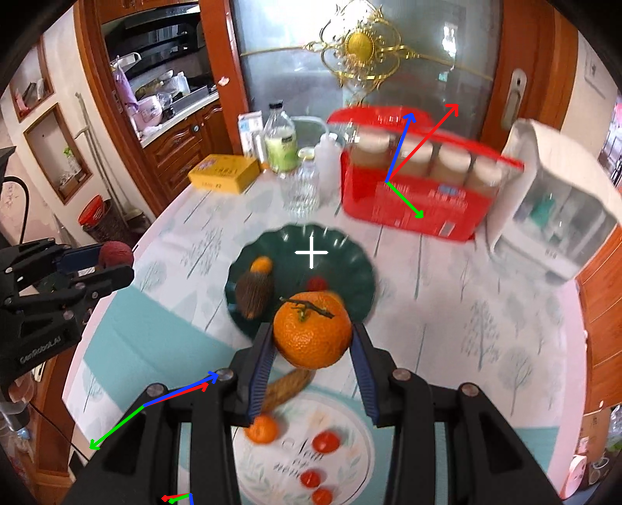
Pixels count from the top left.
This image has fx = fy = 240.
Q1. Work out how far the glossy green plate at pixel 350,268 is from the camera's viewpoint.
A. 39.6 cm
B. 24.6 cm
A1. A.

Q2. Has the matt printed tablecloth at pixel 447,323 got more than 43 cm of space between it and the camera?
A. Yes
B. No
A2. B.

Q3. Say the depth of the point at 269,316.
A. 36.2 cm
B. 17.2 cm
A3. A.

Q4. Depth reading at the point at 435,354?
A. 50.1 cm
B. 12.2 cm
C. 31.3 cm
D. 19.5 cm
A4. C.

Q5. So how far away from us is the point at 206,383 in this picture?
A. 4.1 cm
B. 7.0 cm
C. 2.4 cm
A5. B.

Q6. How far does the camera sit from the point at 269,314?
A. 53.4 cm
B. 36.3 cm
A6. B.

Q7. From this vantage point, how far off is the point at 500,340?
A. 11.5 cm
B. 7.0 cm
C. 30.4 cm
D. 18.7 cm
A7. C.

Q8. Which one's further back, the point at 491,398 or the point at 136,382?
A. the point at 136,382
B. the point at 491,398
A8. A.

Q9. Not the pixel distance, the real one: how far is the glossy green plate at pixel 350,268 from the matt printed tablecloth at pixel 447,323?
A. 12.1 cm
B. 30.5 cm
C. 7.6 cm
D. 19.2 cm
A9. D.

